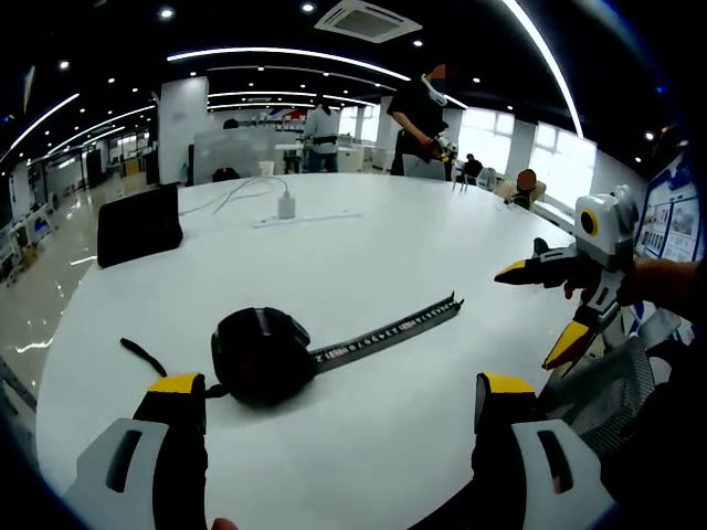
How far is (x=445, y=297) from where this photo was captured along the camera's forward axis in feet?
1.200

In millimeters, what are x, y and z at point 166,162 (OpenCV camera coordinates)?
(-3563, -2131, 3202)

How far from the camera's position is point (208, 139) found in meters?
0.888

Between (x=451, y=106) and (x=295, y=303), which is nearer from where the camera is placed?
(x=295, y=303)

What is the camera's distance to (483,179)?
150.95 inches

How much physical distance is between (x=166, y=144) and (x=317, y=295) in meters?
5.045

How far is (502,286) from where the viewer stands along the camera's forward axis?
41.6cm

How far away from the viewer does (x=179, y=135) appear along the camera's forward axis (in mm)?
3100

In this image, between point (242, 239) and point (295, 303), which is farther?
point (242, 239)

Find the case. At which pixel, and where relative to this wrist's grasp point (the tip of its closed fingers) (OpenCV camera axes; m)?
[260, 353], offset (-0.068, 0.003, 0.043)

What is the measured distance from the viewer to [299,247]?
1.487ft

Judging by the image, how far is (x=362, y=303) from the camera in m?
0.335

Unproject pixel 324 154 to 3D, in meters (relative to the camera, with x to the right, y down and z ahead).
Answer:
(-0.298, -1.503, 2.734)

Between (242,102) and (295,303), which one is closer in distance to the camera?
(295,303)

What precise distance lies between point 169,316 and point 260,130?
3.601 feet

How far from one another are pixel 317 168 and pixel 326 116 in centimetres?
71.9

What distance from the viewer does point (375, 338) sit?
10.57 inches

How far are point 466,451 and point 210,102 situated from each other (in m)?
7.437
